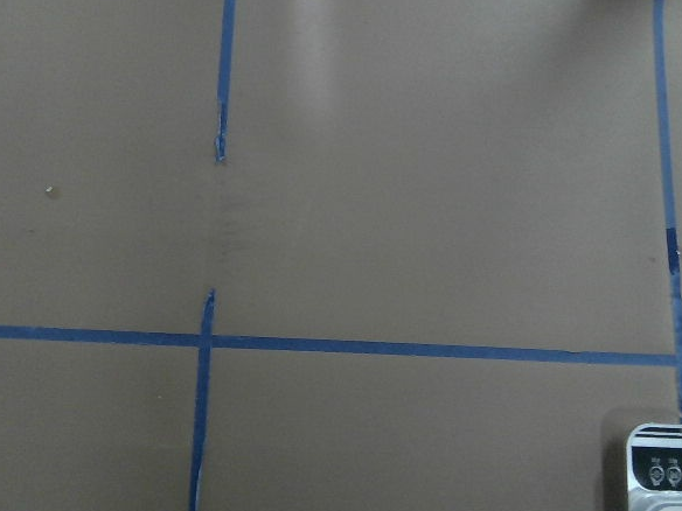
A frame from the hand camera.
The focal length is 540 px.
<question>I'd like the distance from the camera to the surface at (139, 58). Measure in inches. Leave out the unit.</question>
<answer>18.2</answer>
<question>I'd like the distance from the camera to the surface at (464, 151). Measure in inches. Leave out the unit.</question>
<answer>18.7</answer>
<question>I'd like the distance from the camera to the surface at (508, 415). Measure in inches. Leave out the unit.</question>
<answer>17.6</answer>
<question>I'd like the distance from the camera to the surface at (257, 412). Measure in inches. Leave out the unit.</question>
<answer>17.0</answer>
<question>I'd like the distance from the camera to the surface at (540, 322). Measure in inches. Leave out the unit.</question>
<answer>18.1</answer>
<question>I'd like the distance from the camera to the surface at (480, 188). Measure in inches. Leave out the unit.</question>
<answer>18.5</answer>
